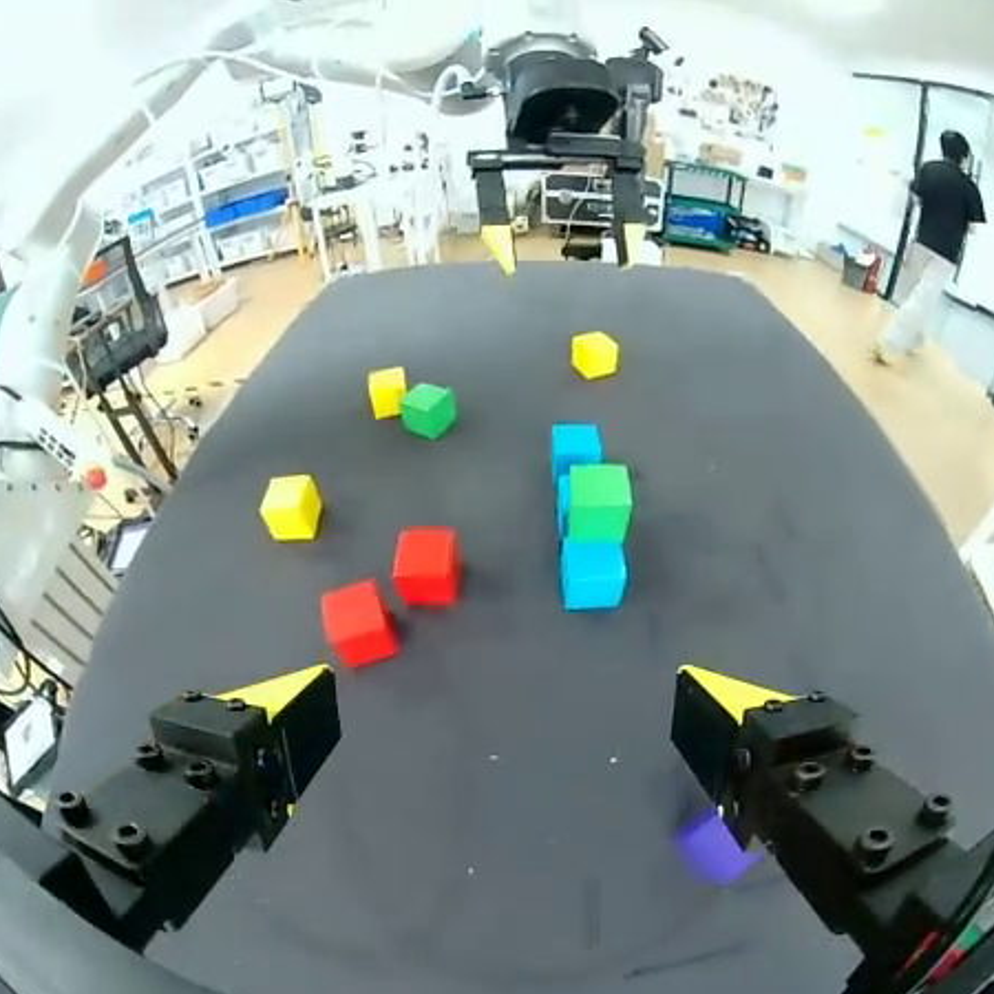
How much distance lies between the green cube at (599, 491) and the red cube at (427, 553), point to point? (in cm)
9.6

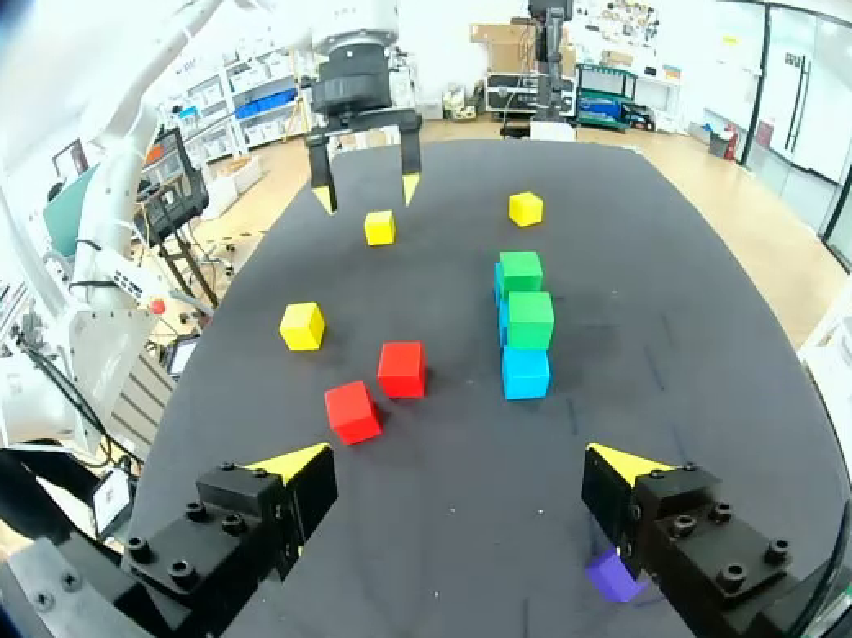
How much distance lies between the green cube at (532, 319) and the yellow cube at (303, 324), point to point? (in cm)
18.8

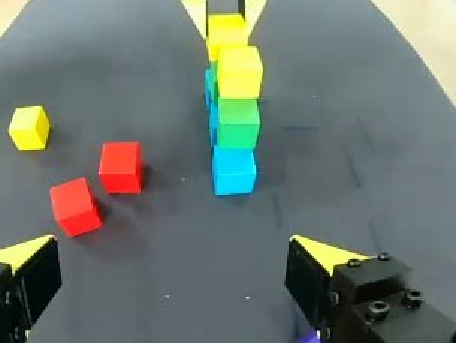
How much distance lies between the blue cube at (232, 164) and the yellow cube at (30, 125), point to point? (in cm)
18.6

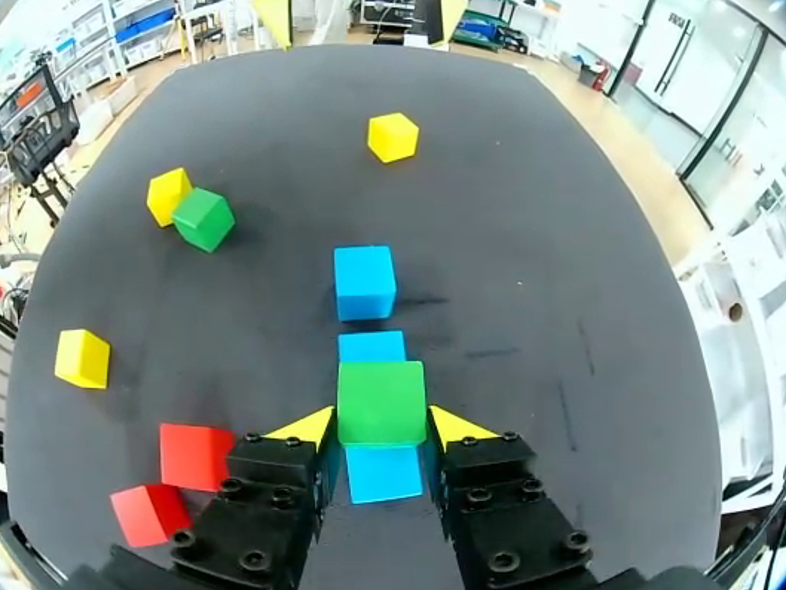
How much distance lies between the yellow cube at (391, 137) and the blue cube at (364, 281), point to point? (in cm)
14.0

